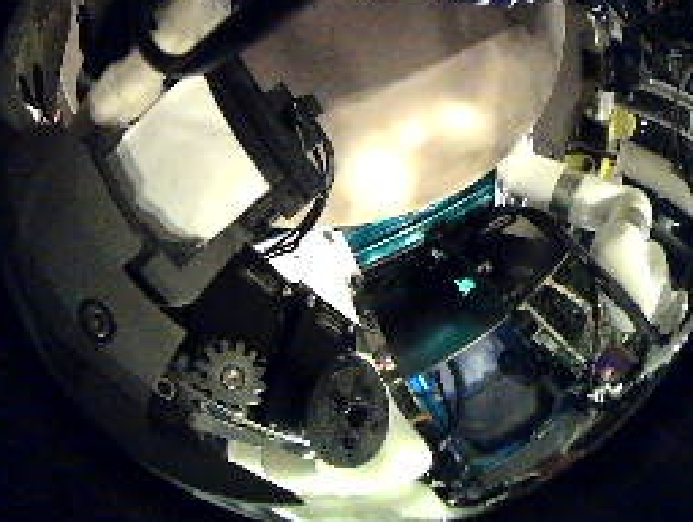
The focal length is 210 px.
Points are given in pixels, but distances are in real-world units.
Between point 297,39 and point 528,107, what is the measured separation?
0.35m

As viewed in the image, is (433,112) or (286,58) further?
(433,112)

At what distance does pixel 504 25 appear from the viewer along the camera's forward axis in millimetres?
91

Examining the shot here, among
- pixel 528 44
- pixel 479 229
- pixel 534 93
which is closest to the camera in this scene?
pixel 528 44

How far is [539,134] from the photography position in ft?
3.45

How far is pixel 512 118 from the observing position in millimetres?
192

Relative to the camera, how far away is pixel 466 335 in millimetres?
300

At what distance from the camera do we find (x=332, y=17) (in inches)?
3.28

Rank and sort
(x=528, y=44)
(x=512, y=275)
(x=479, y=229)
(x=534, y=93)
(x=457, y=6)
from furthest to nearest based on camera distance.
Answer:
(x=479, y=229) → (x=512, y=275) → (x=534, y=93) → (x=528, y=44) → (x=457, y=6)

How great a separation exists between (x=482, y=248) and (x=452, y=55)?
402 millimetres

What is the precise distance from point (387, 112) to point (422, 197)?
0.390ft

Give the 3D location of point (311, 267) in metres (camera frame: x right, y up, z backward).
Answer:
(-0.052, -0.012, -0.320)

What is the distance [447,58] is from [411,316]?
1.331ft

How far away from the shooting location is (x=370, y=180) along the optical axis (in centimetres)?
20.6

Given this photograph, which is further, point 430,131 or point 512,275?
point 512,275

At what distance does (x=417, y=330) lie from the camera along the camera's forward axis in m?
0.36

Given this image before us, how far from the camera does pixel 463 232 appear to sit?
41.6 cm

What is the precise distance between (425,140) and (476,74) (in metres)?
0.11

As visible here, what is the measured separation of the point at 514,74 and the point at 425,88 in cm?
17.1

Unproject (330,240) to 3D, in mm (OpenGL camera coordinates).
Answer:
(-24, 29, -317)

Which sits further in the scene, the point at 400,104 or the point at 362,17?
the point at 400,104

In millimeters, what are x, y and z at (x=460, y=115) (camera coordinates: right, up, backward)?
(136, 153, -173)

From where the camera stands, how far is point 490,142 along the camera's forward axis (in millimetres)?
211
